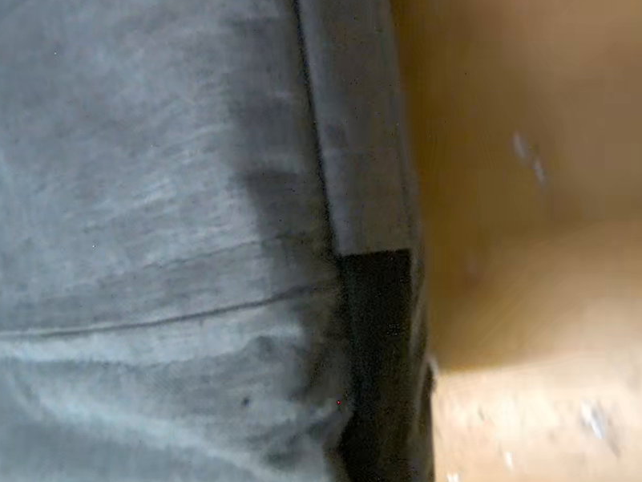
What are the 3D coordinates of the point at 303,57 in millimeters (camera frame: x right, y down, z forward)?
(-3, -34, 105)

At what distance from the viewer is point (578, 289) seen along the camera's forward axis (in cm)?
12.7

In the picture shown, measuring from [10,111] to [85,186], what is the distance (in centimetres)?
3.7

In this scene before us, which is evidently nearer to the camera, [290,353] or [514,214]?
[290,353]

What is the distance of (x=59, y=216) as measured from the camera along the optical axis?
12.3 centimetres

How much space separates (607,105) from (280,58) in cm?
7.1

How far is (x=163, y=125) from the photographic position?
105mm

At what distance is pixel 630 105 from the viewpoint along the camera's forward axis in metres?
0.11

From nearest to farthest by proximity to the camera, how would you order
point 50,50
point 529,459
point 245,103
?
point 245,103 → point 50,50 → point 529,459

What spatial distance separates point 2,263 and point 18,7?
5.9cm

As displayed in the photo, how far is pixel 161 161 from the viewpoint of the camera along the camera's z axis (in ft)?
0.35

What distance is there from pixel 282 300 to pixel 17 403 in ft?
0.29

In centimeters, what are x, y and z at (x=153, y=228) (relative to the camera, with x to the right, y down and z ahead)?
(-3.2, -0.2, 10.7)

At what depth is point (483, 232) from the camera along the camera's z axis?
0.455ft

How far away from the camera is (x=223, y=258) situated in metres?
0.10

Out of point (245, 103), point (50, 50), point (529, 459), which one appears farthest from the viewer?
point (529, 459)

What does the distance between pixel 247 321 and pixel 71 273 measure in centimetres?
4.5

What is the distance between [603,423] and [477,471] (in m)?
0.04

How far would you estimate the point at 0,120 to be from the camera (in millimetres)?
138

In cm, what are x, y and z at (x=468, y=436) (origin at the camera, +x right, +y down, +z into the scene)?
(4.3, 5.3, 15.8)

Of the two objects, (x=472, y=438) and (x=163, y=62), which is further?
(x=472, y=438)

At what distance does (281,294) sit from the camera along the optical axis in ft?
0.33

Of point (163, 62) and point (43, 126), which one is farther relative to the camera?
point (43, 126)
